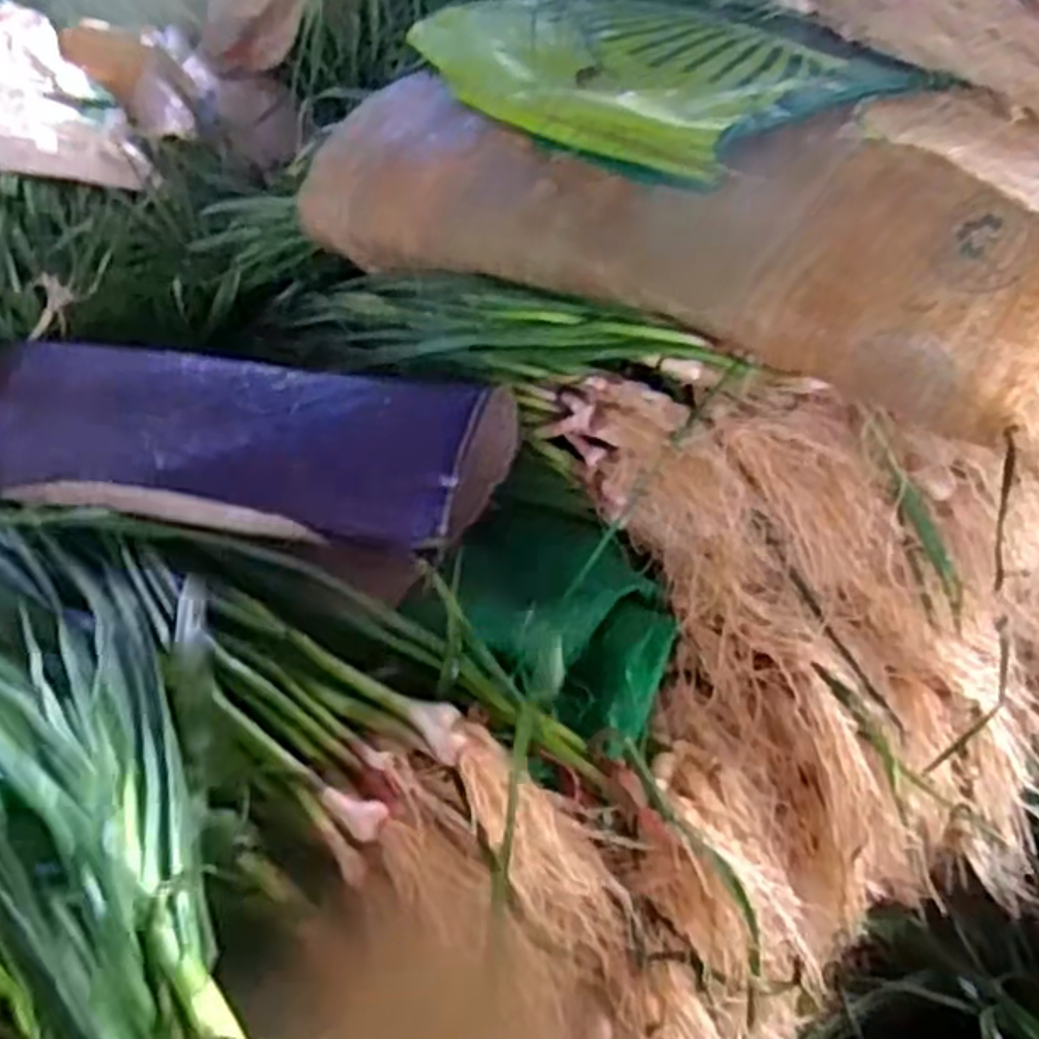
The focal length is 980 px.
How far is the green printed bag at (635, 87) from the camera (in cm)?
64.2
